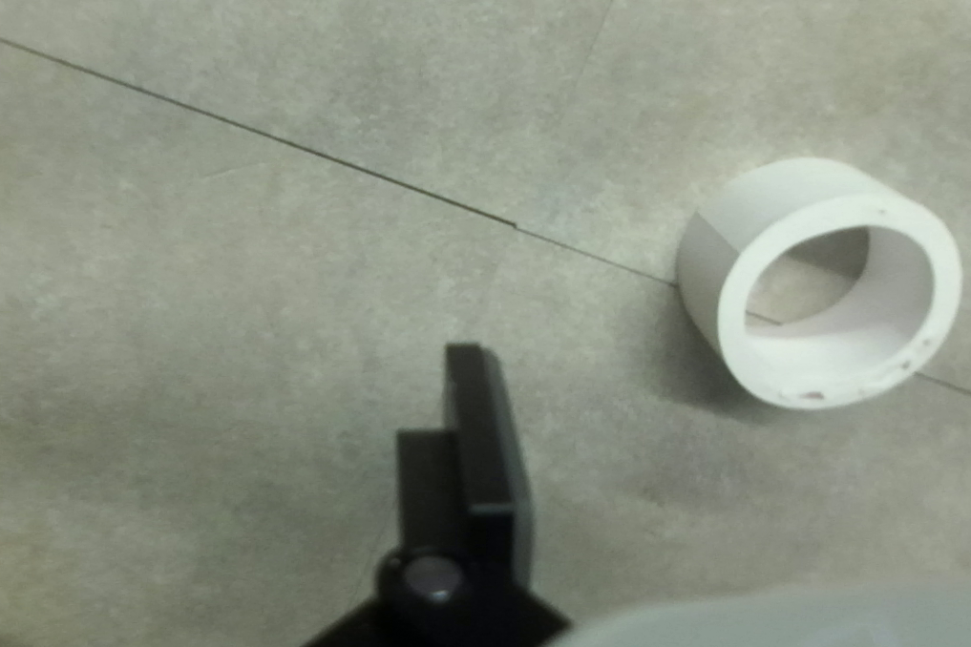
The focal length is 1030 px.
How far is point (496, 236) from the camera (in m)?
0.307
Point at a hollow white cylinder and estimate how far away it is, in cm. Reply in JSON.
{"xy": [825, 360], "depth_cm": 30.0}
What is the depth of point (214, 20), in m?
0.278
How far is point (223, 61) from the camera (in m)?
0.283
